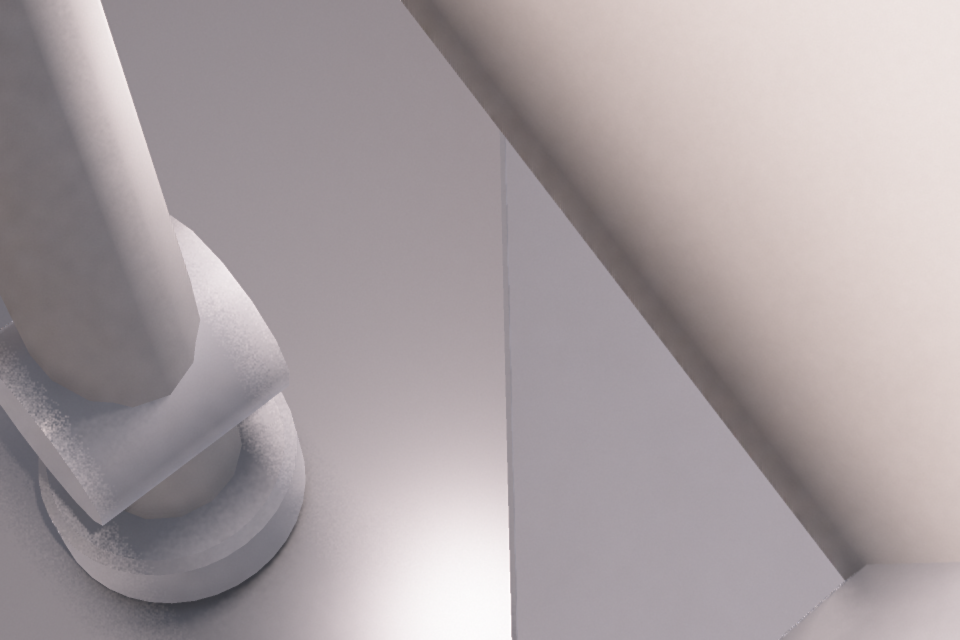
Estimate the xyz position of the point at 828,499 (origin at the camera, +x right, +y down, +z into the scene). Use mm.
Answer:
(31, 16, 172)

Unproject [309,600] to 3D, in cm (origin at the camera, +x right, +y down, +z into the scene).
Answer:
(-6.3, 10.4, 72.3)

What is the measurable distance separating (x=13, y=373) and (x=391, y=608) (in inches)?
6.92

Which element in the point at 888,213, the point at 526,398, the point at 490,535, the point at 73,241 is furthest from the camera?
the point at 526,398

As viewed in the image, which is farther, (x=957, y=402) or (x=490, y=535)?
(x=490, y=535)

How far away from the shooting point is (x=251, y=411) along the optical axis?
2.189ft

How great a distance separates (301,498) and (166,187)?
16.0cm

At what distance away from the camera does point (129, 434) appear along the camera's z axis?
0.629 m

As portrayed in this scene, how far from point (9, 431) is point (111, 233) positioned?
241 mm

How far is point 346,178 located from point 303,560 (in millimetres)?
171

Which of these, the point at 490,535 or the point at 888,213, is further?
the point at 490,535

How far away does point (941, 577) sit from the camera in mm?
163

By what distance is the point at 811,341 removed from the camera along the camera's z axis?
0.163m

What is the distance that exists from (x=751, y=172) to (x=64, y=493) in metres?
0.581

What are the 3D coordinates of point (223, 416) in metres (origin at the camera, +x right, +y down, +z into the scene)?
(-0.085, 0.032, 0.650)

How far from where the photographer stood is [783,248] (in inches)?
6.35

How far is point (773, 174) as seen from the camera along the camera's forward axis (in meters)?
0.160

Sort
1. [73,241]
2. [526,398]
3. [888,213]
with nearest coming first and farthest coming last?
[888,213] → [73,241] → [526,398]

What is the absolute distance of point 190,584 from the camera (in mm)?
708

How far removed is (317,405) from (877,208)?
61.5cm

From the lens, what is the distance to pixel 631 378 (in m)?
1.458

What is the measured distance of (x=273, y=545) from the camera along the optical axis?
2.369 ft

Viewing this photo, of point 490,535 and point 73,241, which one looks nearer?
point 73,241
